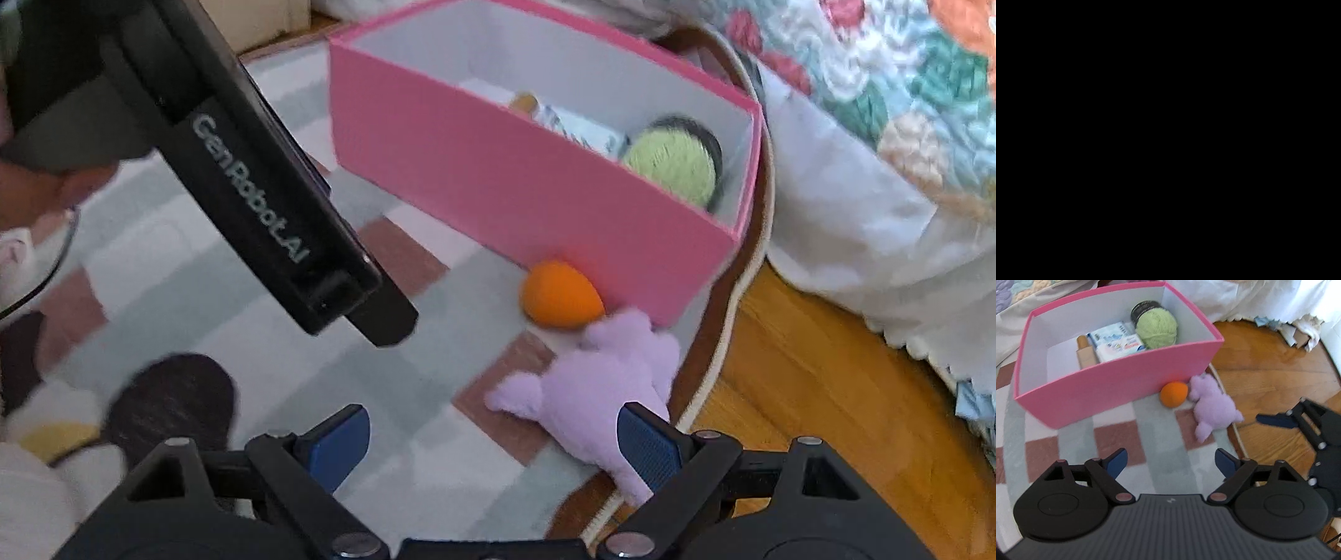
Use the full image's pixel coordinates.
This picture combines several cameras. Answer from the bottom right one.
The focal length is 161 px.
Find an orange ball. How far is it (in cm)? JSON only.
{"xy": [1174, 394], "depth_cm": 24.3}
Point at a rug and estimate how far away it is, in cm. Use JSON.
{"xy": [1147, 418], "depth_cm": 25.1}
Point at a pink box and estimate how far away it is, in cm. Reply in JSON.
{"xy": [1117, 390], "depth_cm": 20.3}
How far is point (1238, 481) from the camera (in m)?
0.069
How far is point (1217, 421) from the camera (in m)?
0.241
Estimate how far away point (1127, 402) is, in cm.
25.3
